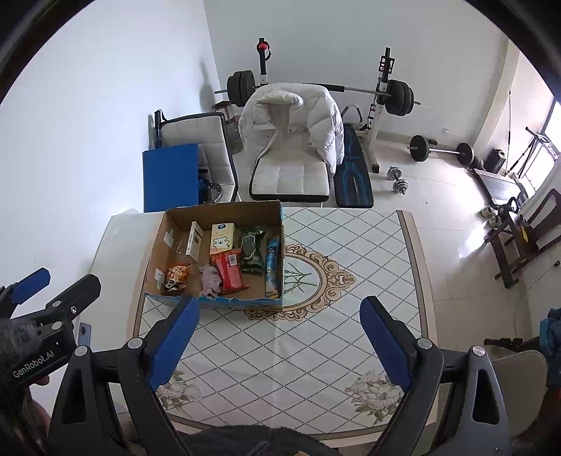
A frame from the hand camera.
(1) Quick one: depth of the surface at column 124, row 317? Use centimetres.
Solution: 51.6
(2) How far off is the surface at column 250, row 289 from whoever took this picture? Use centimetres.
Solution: 54.7
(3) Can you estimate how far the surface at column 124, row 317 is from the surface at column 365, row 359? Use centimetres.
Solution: 70.1
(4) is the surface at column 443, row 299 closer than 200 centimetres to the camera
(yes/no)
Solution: Yes.
